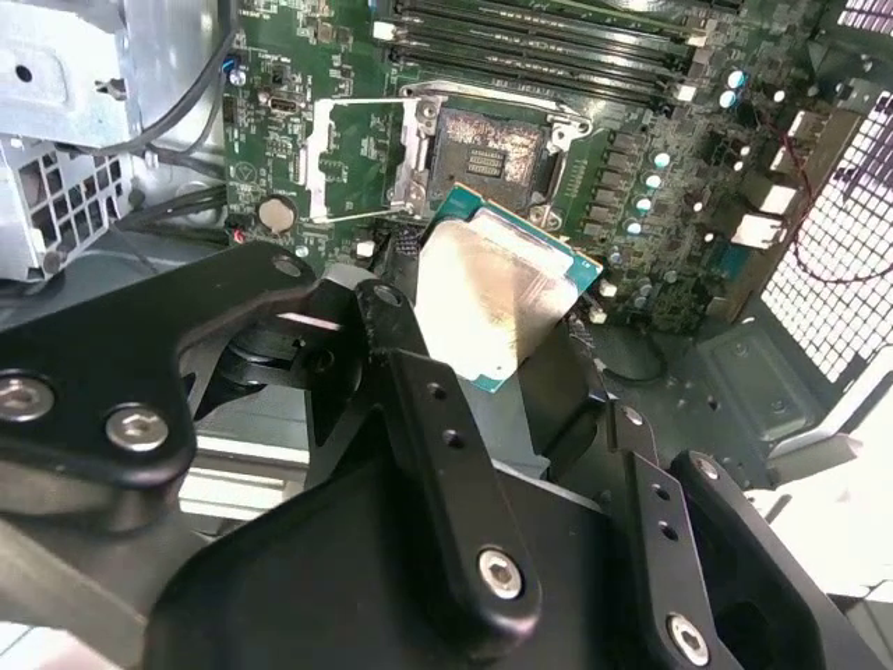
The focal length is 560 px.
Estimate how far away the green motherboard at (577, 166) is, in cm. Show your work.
Real span ≈ 29.4 cm
Edge pixels: (228, 166), (766, 166)
Span in pixels = 766 − 228 = 538 px
Depth = focal length × real span ÷ span in pixels = 560 × 29.4 ÷ 538 = 30.6 cm
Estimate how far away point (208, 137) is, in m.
0.313
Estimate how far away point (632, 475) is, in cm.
9.4
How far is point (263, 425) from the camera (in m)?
0.237
